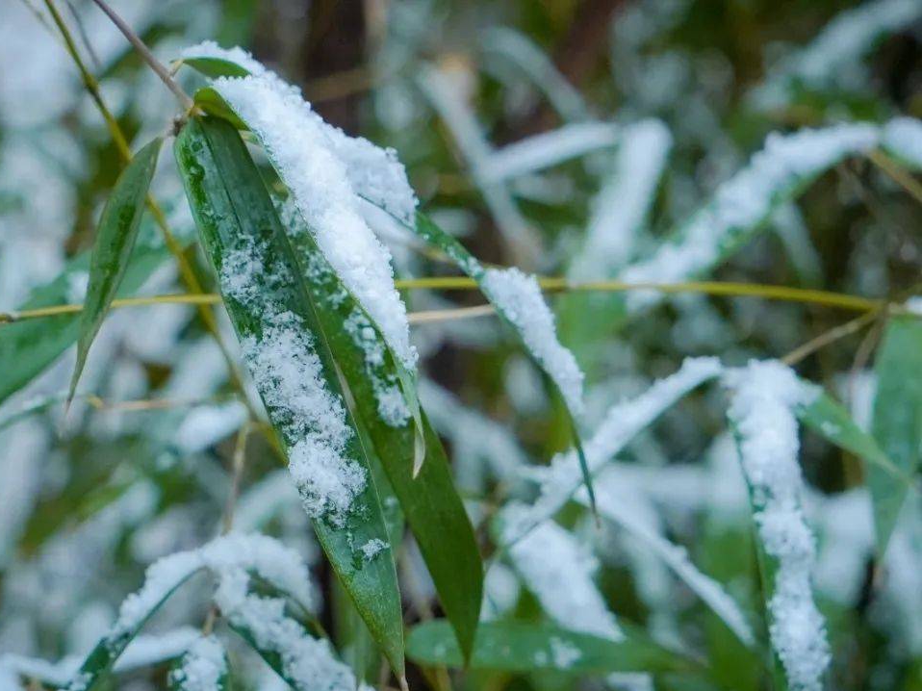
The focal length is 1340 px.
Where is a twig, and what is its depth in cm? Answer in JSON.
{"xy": [829, 338], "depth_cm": 33.6}
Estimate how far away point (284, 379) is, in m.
0.233
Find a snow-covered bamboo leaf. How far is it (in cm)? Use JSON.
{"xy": [293, 367], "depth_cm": 23.5}
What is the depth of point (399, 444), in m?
0.258
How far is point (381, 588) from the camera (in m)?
0.232
